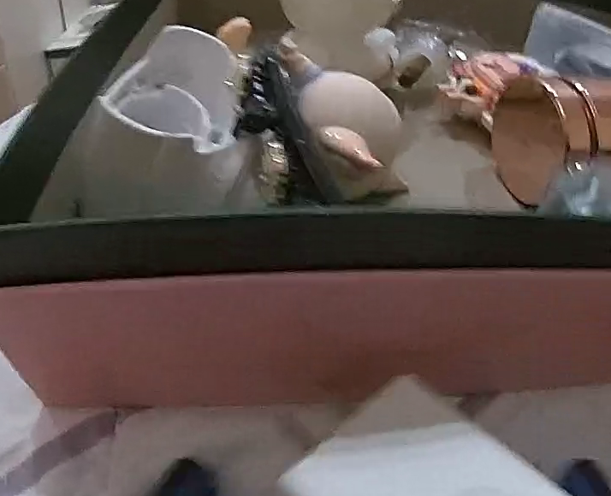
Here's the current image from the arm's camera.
Along the camera's viewing axis, point [48, 36] is 103.8cm out.
Measured in 3D, the distance from point [157, 327] to point [91, 245] is 2.3cm.
Between point [73, 11] and point [91, 245], the more distant from the lens is point [73, 11].
